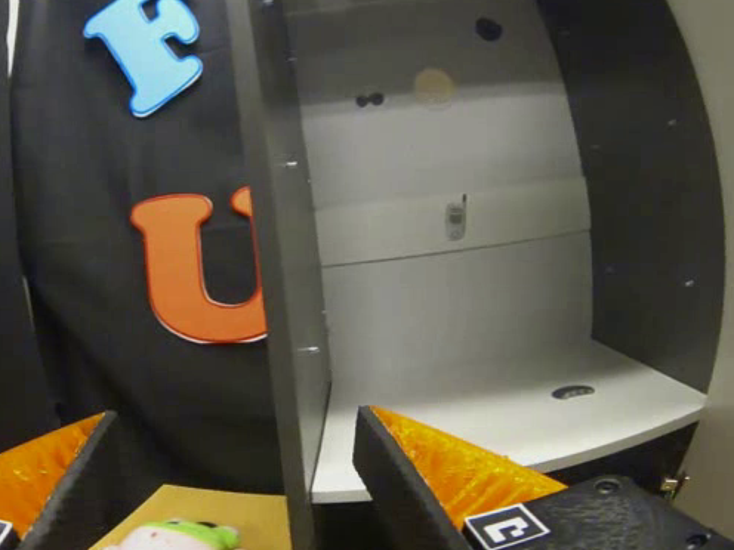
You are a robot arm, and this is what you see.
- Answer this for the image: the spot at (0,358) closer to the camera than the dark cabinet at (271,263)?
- No
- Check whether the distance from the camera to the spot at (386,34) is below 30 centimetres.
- No
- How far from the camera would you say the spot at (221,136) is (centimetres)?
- 71 centimetres
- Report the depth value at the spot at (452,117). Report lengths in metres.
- 0.50 metres
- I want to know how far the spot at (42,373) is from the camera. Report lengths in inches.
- 30 inches
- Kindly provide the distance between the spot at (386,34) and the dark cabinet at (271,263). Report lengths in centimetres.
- 40 centimetres
